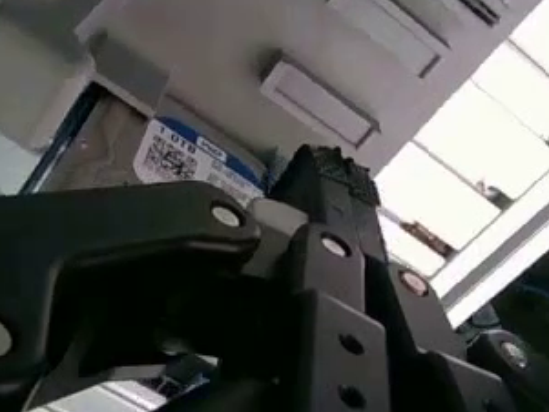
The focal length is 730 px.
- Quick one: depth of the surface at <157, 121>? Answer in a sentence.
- Measured from the camera, the surface at <157, 121> is 30.7 centimeters away.
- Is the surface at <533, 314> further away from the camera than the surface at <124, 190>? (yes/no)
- Yes
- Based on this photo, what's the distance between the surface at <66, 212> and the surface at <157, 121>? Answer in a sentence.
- The surface at <157, 121> lies at a distance from the surface at <66, 212> of about 21.7 centimeters.
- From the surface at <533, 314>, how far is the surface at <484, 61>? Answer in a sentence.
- The 3D distance between the surface at <533, 314> and the surface at <484, 61> comes to 116.8 centimeters.
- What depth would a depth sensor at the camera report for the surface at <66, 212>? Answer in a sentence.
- The image puts the surface at <66, 212> at a depth of 9.4 centimeters.
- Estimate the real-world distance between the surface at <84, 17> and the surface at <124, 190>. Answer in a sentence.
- Going straight from the surface at <84, 17> to the surface at <124, 190> covers 12.2 centimeters.
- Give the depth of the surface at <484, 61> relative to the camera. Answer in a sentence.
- The camera sees the surface at <484, 61> at a depth of 32.4 centimeters.
